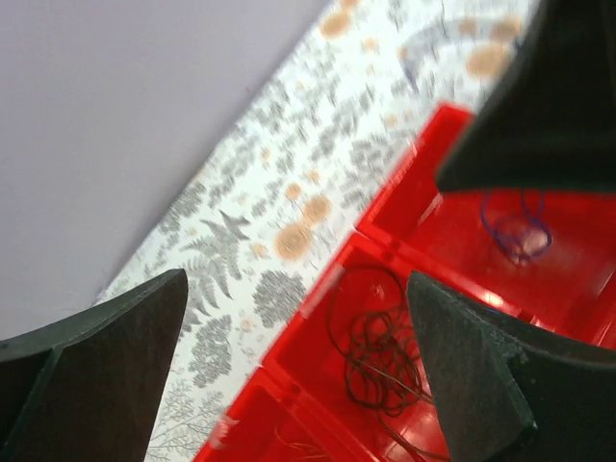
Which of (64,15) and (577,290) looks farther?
(64,15)

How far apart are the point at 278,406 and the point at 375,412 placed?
3.01 inches

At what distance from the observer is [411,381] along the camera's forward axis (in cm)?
29.4

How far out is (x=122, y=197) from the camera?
0.437 meters

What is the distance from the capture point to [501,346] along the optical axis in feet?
0.267

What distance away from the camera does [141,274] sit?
0.466 meters

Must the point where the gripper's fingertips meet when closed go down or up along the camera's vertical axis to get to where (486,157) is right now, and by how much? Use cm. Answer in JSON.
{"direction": "up", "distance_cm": 5.2}

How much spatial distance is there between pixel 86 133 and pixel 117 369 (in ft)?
1.148

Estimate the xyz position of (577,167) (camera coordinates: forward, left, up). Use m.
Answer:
(0.145, -0.108, 0.026)

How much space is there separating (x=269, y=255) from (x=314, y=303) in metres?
0.139

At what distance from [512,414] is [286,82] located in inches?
18.33

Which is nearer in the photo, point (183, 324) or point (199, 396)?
point (199, 396)

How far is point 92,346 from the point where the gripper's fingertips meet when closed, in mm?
80

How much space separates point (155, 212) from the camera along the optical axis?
1.579ft

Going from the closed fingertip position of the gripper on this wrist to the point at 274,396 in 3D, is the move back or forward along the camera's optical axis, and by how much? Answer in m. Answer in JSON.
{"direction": "forward", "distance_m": 0.110}

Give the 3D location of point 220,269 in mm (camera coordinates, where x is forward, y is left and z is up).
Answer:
(417, 88, -38)

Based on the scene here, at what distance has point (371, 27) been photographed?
17.70 inches

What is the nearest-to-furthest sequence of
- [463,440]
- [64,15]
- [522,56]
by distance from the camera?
[463,440] < [522,56] < [64,15]

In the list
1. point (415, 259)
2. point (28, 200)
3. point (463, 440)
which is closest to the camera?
point (463, 440)

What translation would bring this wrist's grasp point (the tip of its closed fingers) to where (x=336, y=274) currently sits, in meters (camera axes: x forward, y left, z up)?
(0.120, -0.027, -0.011)

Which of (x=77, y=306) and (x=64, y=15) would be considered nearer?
(x=64, y=15)

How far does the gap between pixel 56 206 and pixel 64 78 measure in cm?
12.9

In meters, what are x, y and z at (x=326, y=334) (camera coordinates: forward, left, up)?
(0.293, -0.020, -0.078)

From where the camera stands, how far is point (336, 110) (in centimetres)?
42.7

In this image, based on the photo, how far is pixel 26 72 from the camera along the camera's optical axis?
31.3 centimetres

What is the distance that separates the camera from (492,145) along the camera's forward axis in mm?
159

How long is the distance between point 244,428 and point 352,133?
30.0cm
